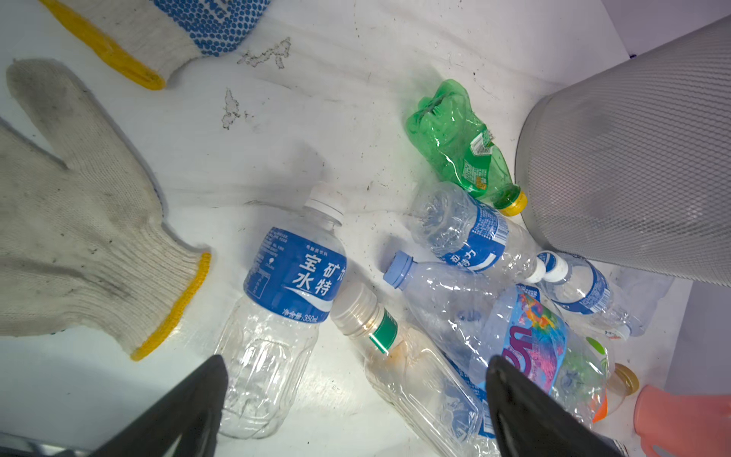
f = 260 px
Mirror the photo across its vertical centre line. From the white work glove at (95, 269), which way is the green bottle at (447, 134) now, left or right? left
If a level laser beam moves upward across the image from its bottom, which of the green bottle at (447, 134) or the white work glove at (95, 269) does it cross first? the white work glove
From the camera's view, would pushing the white work glove at (95, 269) on its right side make it slide toward the green bottle at (447, 134)? no
